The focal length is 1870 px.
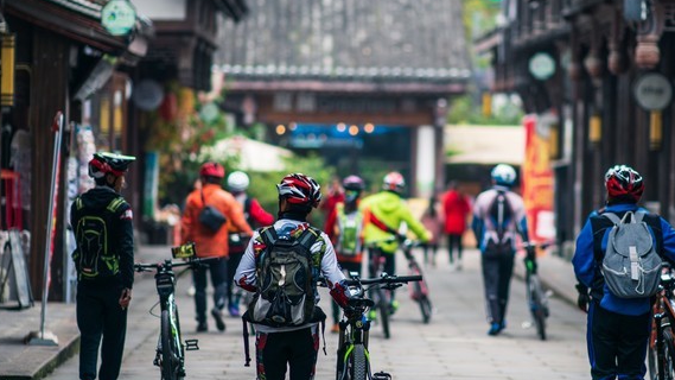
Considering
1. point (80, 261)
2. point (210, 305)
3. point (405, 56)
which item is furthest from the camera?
point (405, 56)

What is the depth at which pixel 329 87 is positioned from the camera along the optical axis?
4542 centimetres

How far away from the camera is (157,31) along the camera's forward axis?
32.8 m

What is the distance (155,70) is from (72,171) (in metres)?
14.0

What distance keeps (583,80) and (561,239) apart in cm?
782

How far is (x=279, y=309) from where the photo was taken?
31.9ft

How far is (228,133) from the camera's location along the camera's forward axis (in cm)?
3957

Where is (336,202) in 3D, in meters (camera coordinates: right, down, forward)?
(-0.02, 0.18, 26.60)

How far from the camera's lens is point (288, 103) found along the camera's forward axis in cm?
4635

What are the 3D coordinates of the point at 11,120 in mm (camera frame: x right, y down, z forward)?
(-3755, -797, 21670)

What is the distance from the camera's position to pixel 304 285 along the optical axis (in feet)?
32.1

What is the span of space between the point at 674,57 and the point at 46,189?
9508 millimetres

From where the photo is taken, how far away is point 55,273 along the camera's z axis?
21.5m

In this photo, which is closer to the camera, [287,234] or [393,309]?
[287,234]

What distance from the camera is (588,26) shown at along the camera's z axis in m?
27.6

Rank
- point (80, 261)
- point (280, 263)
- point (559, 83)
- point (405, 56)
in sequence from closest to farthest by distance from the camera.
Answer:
point (280, 263) < point (80, 261) < point (559, 83) < point (405, 56)

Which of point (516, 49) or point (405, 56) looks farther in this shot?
point (405, 56)

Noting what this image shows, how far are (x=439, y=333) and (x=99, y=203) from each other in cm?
850

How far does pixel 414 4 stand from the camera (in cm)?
5023

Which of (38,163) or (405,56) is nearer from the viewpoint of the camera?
(38,163)

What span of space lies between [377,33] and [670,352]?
37.8 m

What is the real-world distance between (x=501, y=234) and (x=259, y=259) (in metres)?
10.3

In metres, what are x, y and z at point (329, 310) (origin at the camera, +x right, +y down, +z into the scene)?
(-0.11, 1.53, 23.73)
